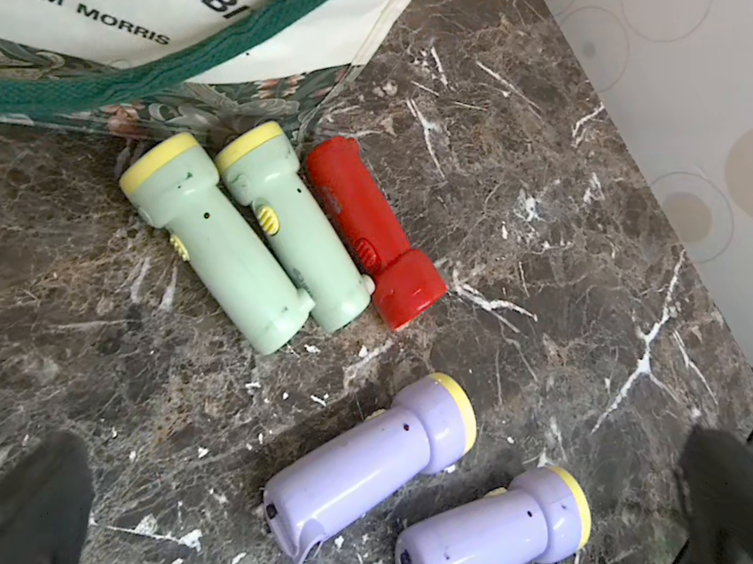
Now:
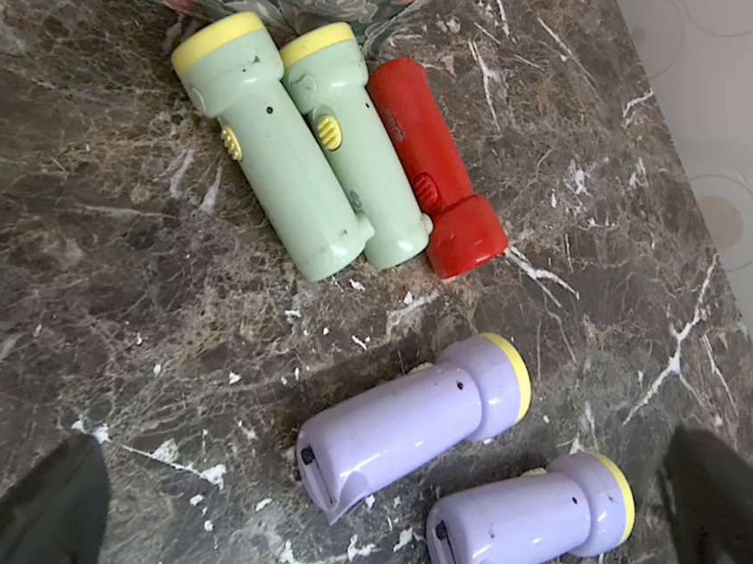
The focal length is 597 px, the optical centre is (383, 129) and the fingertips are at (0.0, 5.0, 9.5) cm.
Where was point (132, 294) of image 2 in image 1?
[105, 395]
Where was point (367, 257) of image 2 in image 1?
[317, 323]
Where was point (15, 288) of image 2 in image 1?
[3, 408]
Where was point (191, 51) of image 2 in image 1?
[133, 177]
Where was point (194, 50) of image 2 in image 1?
[136, 177]
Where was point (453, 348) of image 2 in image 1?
[404, 391]
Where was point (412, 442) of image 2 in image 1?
[365, 486]
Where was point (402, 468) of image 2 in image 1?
[358, 509]
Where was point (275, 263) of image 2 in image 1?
[233, 343]
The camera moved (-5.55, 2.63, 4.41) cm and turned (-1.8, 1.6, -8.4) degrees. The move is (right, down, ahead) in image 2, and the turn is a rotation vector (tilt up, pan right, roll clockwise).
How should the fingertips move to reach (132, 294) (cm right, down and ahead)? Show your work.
Same point in image 1: (105, 395)
Lens distortion: small
Corrected for the turn = (105, 395) rotated by (1.8, -1.6, 8.4) degrees = (53, 332)
Shift in x = 53 − 132 = -79 px
Pixels from centre = 53 − 383 = -330 px
Depth = (focal length × move right − pixels from centre × move ahead) ÷ shift = (597 × (-5.55) − (-330) × 4.41) ÷ (-79) = (-3313.35 − (-1455.3)) ÷ (-79) = -1858.05 ÷ (-79) = 23.5 cm
Right of the camera ≈ -9.8 cm
Down from the camera ≈ 6.1 cm
From the fingertips = (right, down, depth) − fingertips = (-9.8, 6.1, 23.5) − (0.0, 5.0, 9.5) = (-9.8, 1.1, 14.0) cm
Between the fingers? no
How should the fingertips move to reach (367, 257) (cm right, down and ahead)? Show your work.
Same point in image 1: (317, 323)
Lens distortion: small
Corrected for the turn = (317, 323) rotated by (1.8, -1.6, 8.4) degrees = (275, 290)
Shift in x = 275 − 367 = -92 px
Pixels from centre = 275 − 383 = -108 px
Depth = (focal length × move right − pixels from centre × move ahead) ÷ shift = (597 × (-5.55) − (-108) × 4.41) ÷ (-92) = (-3313.35 − (-476.28)) ÷ (-92) = -2837.07 ÷ (-92) = 30.8 cm
Right of the camera ≈ -0.8 cm
Down from the camera ≈ 6.2 cm
From the fingertips = (right, down, depth) − fingertips = (-0.8, 6.2, 30.8) − (0.0, 5.0, 9.5) = (-0.8, 1.2, 21.3) cm
Between the fingers? no
